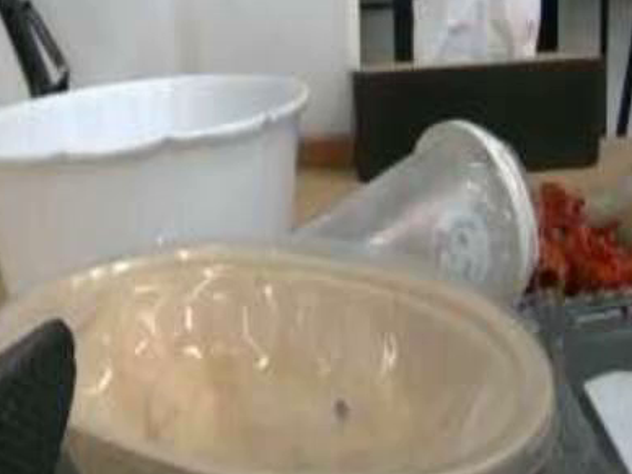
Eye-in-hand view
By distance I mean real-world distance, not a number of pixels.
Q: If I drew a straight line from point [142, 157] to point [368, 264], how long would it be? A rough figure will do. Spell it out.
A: Fifteen centimetres
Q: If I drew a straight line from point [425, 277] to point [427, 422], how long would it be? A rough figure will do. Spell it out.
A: Five centimetres
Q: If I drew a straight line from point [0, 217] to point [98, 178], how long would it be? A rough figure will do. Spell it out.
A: Seven centimetres
